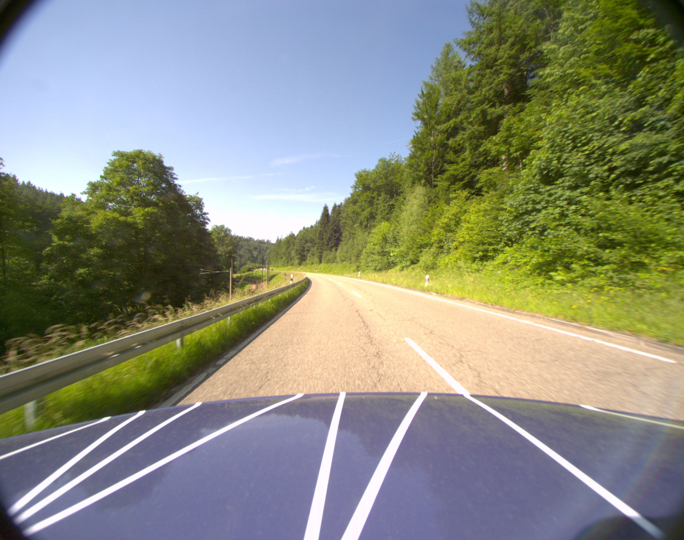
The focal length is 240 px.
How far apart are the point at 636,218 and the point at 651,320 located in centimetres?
329

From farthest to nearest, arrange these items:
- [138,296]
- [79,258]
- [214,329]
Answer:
[138,296], [79,258], [214,329]

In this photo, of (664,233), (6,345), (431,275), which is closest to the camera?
(664,233)

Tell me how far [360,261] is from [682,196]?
151ft

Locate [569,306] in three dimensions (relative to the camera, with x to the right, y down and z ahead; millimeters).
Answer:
(5878, 887, 6250)

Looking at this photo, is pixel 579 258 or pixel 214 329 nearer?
pixel 214 329

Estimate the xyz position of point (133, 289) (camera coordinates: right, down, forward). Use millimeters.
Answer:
(-28924, 2258, 33163)

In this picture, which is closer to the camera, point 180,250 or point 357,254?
point 180,250

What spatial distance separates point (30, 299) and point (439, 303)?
35.1m

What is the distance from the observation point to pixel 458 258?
54.6 feet

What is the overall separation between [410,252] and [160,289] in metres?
34.3

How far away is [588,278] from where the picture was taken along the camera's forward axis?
25.5ft

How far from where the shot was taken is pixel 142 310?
34035mm

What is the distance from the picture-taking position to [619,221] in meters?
6.72

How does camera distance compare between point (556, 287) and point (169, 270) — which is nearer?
point (556, 287)

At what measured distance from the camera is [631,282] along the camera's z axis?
6.27m

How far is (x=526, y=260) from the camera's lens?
35.5 feet

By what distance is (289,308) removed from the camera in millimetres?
10969

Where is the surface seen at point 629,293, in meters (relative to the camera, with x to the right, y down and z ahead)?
(7.75, 0.56, 6.50)

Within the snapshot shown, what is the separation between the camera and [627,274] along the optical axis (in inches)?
272

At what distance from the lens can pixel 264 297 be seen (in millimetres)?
8999

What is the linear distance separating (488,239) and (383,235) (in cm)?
2235

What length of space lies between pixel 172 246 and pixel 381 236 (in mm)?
28903
